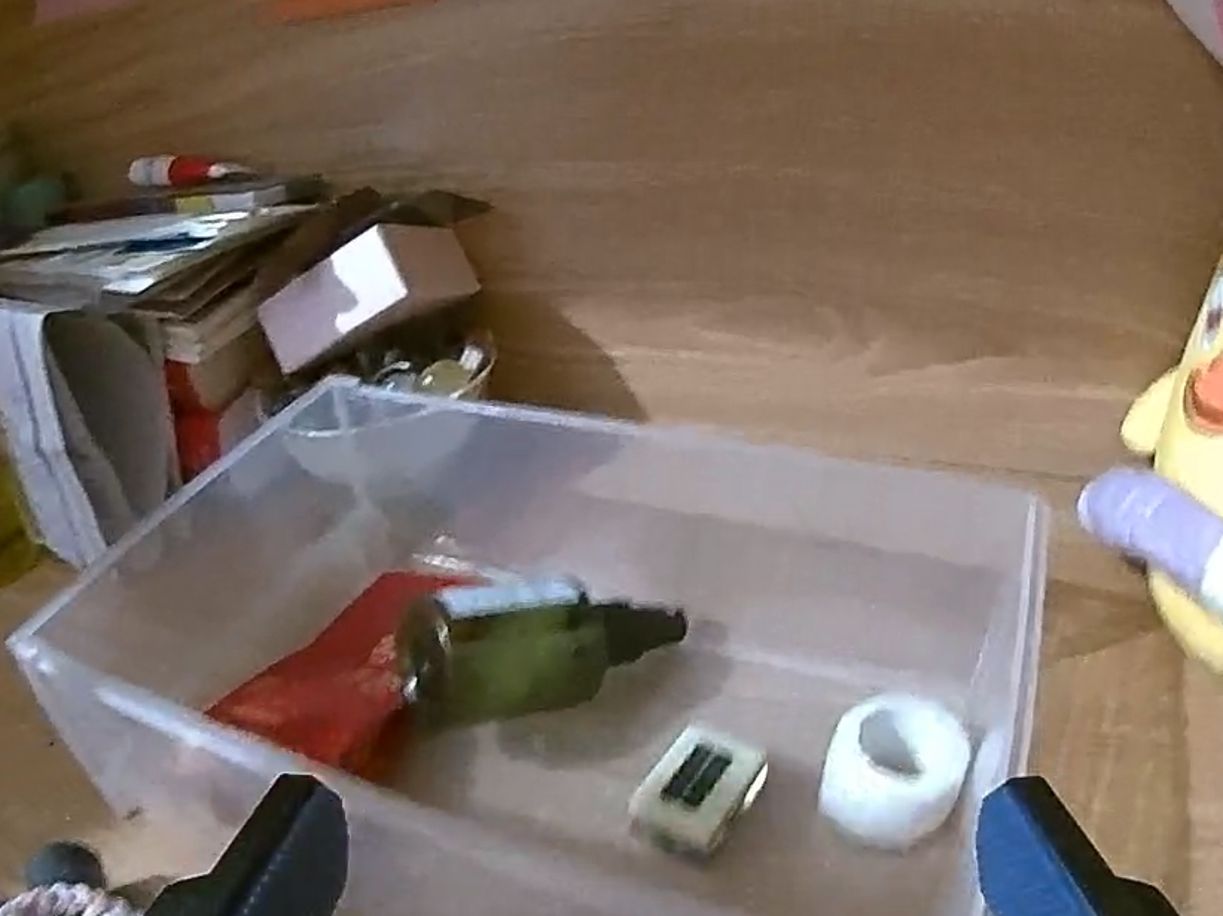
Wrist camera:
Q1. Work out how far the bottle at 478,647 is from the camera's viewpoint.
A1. 0.249 meters

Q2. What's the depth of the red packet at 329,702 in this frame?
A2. 0.263 meters

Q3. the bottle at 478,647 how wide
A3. 0.039 meters

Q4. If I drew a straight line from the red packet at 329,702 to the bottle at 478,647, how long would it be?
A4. 0.055 meters

